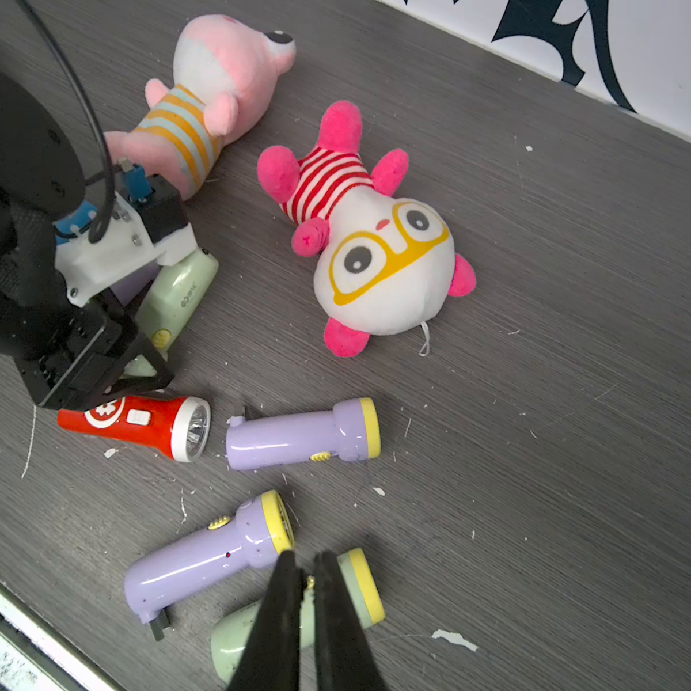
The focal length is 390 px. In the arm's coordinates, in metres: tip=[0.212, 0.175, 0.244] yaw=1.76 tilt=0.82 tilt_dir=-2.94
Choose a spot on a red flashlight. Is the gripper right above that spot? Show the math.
Red flashlight: pixel (169, 425)
Going straight down, the gripper lands at: (318, 567)
Gap right in the image ≈ -0.116 m
Gap up in the image ≈ 0.066 m
Image right, in the arm's axes = (cos(yaw), sin(yaw)) = (cos(1.76), sin(1.76)) = (-0.188, 0.982)
Image up, in the arm's axes = (-sin(yaw), cos(yaw)) = (-0.982, -0.188)
Move = gap right * image right + gap up * image up = -0.116 * (-0.188, 0.982) + 0.066 * (-0.982, -0.188) = (-0.043, -0.126) m
Target = tip + move = (0.212, 0.175) + (-0.043, -0.126) = (0.169, 0.049) m
Distance to move = sqrt((-0.043)^2 + (-0.126)^2) = 0.133 m
Lined up (within 0.02 m)? 0.133 >= 0.02, so no
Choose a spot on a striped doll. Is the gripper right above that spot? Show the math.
Striped doll: pixel (391, 267)
Going straight down, the gripper lands at: (318, 567)
Gap right in the image ≈ 0.052 m
Gap up in the image ≈ 0.170 m
Image right, in the arm's axes = (cos(yaw), sin(yaw)) = (cos(1.76), sin(1.76)) = (-0.188, 0.982)
Image up, in the arm's axes = (-sin(yaw), cos(yaw)) = (-0.982, -0.188)
Move = gap right * image right + gap up * image up = 0.052 * (-0.188, 0.982) + 0.170 * (-0.982, -0.188) = (-0.177, 0.019) m
Target = tip + move = (0.212, 0.175) + (-0.177, 0.019) = (0.035, 0.194) m
Distance to move = sqrt((-0.177)^2 + 0.019^2) = 0.178 m
Lined up (within 0.02 m)? 0.178 >= 0.02, so no
